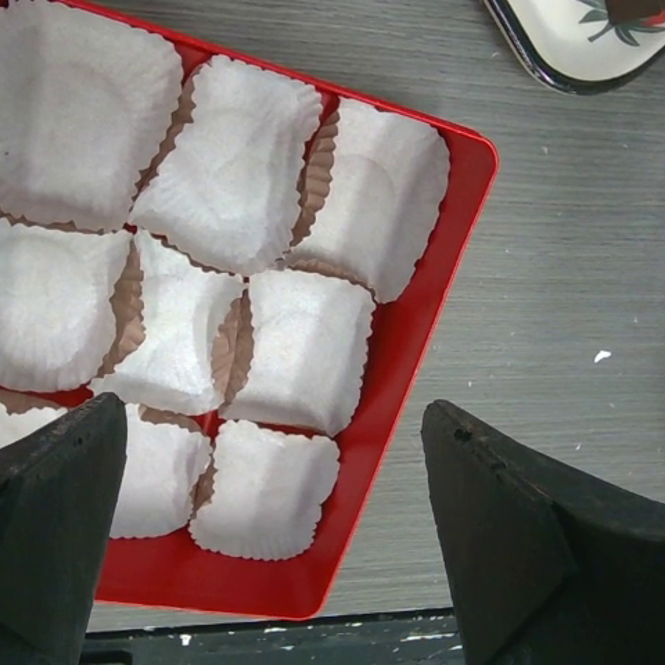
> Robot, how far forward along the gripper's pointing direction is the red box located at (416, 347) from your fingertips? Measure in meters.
approx. 0.083 meters
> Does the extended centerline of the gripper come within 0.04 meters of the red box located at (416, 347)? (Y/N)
N
